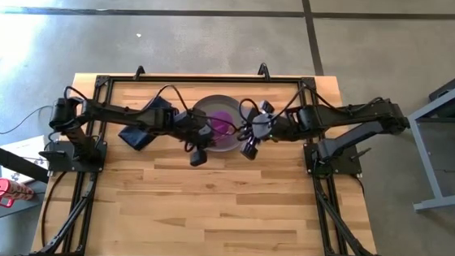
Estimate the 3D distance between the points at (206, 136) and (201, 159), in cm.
7.5
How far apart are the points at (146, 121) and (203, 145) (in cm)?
21.4
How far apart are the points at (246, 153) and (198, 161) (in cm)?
16.6
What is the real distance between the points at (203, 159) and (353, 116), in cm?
42.5
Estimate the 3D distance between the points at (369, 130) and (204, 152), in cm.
48.9
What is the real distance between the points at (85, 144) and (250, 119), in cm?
56.5
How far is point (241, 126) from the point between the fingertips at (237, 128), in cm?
2.4
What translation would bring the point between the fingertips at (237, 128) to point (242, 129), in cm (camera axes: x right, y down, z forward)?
1.0, 0.1, -3.4
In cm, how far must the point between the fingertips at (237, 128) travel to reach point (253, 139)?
9.4
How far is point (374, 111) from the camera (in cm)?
63.1
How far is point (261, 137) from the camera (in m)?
0.742
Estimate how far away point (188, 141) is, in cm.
83.2
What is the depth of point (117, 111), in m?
0.703
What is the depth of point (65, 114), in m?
0.682
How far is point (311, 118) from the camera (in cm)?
62.1
